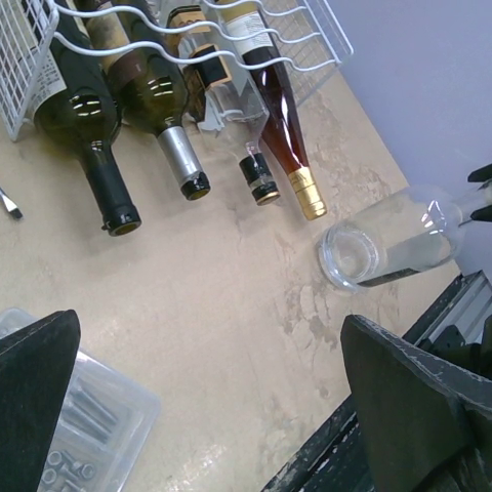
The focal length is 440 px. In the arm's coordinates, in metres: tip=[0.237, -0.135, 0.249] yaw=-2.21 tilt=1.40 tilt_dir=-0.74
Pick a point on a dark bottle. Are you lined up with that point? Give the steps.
Dark bottle: pixel (76, 110)
Spot straight below the gripper: (42, 421)
Offset right in the image ~ -0.039 m (measured parallel to the ground, though from here the point appears right of the landing spot)
Offset up in the image ~ 0.227 m
Image right, in the arm's axes = (cos(yaw), sin(yaw)) = (cos(-2.21), sin(-2.21)) = (-0.597, -0.803)
Image up, in the arm's axes = (-sin(yaw), cos(yaw)) = (0.803, -0.597)
Move = offset right * image right + offset up * image up = -0.039 * (-0.597, -0.803) + 0.227 * (0.803, -0.597) = (0.206, -0.104) m
Goal = tip + move = (0.237, -0.135) + (0.206, -0.104) = (0.443, -0.239) m
Distance to move = sqrt(0.206**2 + (-0.104)**2) = 0.231 m
Lined up (within 0.02 m)? 0.231 >= 0.02, so no
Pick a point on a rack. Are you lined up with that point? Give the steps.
Rack: pixel (6, 23)
Spot straight below the gripper: (42, 421)
Offset right in the image ~ -0.108 m
Offset up in the image ~ 0.283 m
Image right, in the arm's axes = (cos(yaw), sin(yaw)) = (cos(-2.21), sin(-2.21)) = (-0.597, -0.803)
Image up, in the arm's axes = (-sin(yaw), cos(yaw)) = (0.803, -0.597)
Move = offset right * image right + offset up * image up = -0.108 * (-0.597, -0.803) + 0.283 * (0.803, -0.597) = (0.292, -0.082) m
Goal = tip + move = (0.237, -0.135) + (0.292, -0.082) = (0.529, -0.217) m
Distance to move = sqrt(0.292**2 + (-0.082)**2) = 0.303 m
Lined up (within 0.02 m)? 0.303 >= 0.02, so no
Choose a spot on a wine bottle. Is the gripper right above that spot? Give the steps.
Wine bottle: pixel (145, 79)
Spot straight below the gripper: (42, 421)
Offset right in the image ~ 0.014 m
Offset up in the image ~ 0.305 m
Image right, in the arm's axes = (cos(yaw), sin(yaw)) = (cos(-2.21), sin(-2.21)) = (-0.597, -0.803)
Image up, in the arm's axes = (-sin(yaw), cos(yaw)) = (0.803, -0.597)
Move = offset right * image right + offset up * image up = 0.014 * (-0.597, -0.803) + 0.305 * (0.803, -0.597) = (0.237, -0.193) m
Goal = tip + move = (0.237, -0.135) + (0.237, -0.193) = (0.474, -0.328) m
Distance to move = sqrt(0.237**2 + (-0.193)**2) = 0.306 m
Lined up (within 0.02 m)? 0.306 >= 0.02, so no
